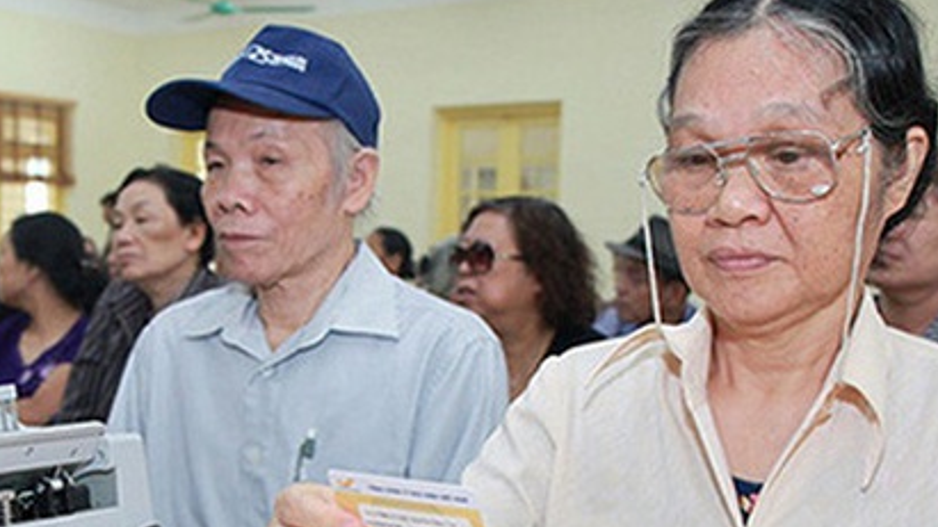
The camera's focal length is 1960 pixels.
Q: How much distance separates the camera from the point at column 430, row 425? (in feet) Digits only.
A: 5.9
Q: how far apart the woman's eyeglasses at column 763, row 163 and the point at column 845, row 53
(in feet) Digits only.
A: 0.3
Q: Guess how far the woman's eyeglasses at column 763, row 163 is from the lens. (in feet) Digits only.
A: 4.4
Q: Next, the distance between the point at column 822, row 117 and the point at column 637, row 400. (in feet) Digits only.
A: 0.8
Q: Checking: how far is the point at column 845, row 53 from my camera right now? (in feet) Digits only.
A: 4.4
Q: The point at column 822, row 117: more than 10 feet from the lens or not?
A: no
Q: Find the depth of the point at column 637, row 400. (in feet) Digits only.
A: 4.8
